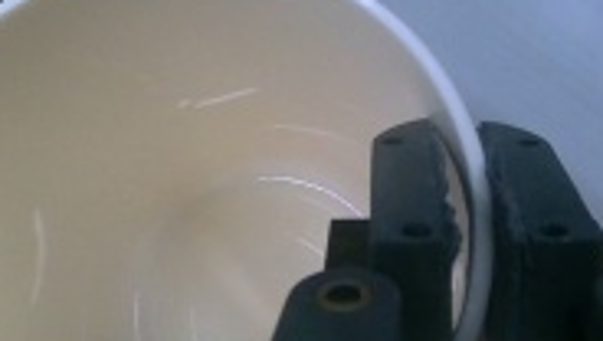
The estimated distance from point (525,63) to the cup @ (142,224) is fourteen centimetres.
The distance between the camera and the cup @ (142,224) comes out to nineteen centimetres.
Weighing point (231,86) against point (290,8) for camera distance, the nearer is point (290,8).
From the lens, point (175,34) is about sixteen centimetres away.
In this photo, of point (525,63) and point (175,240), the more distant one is point (525,63).
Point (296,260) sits nineteen centimetres from the camera.
